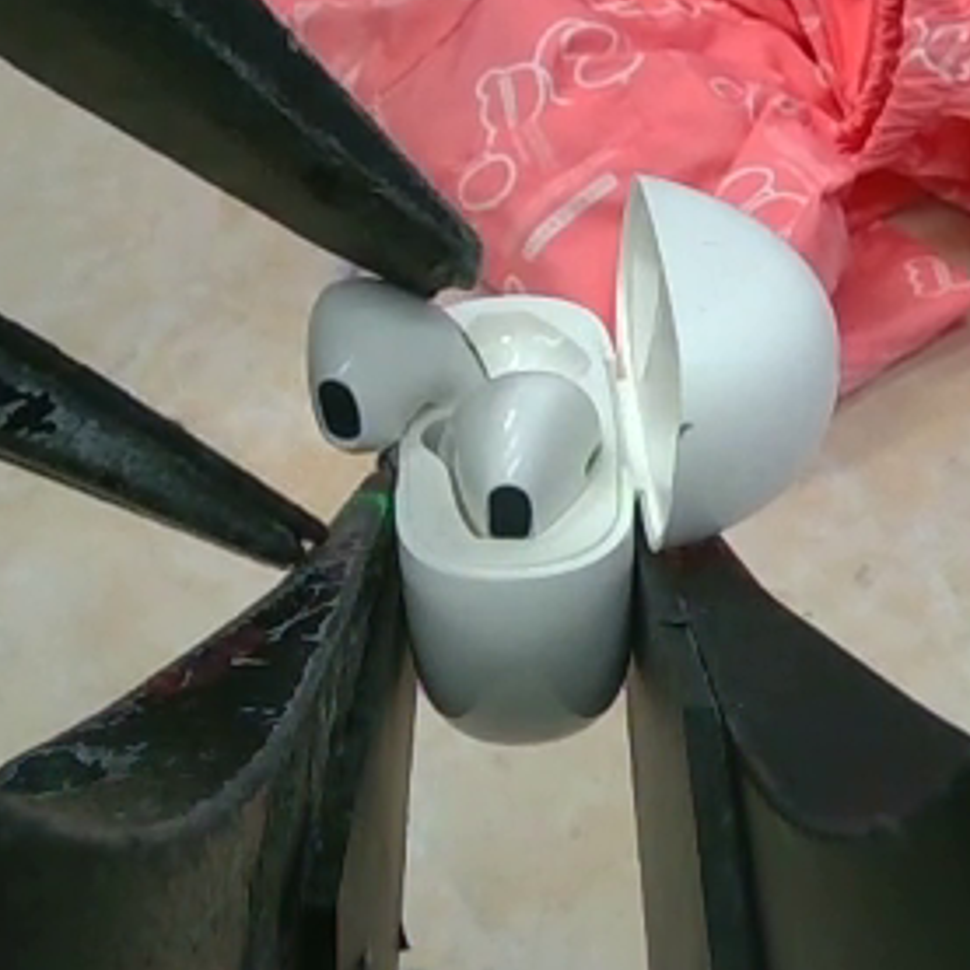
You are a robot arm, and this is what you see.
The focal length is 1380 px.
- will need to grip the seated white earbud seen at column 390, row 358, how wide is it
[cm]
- About 1.5 cm.
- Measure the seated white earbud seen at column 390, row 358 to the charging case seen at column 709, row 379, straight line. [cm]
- About 3.1 cm.
